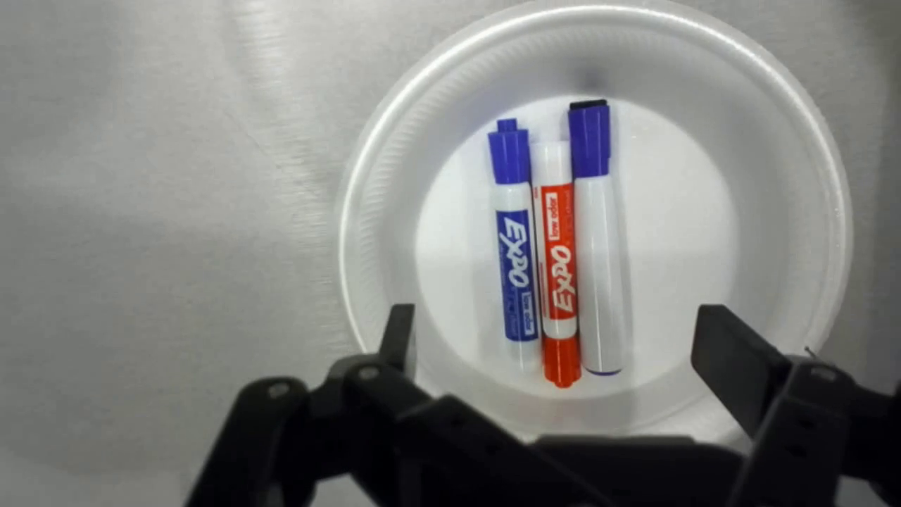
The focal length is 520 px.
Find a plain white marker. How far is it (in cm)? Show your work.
Location: (598, 267)
Opposite edges: (592, 100), (608, 375)
Size in the image = √((608 - 592)² + (375 - 100)²) = 275 px
Real size ≈ 13.1 cm
Distance from the camera = focal length · real size / size in the image = 520 · 13.1 / 275 = 24.8 cm
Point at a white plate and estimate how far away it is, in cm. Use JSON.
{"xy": [676, 246], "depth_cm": 24.8}
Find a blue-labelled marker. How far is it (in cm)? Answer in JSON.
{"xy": [518, 267], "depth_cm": 24.2}
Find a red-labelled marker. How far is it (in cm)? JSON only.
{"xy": [558, 246], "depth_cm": 23.7}
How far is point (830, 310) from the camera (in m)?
0.226
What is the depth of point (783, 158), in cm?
21.6
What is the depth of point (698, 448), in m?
0.095
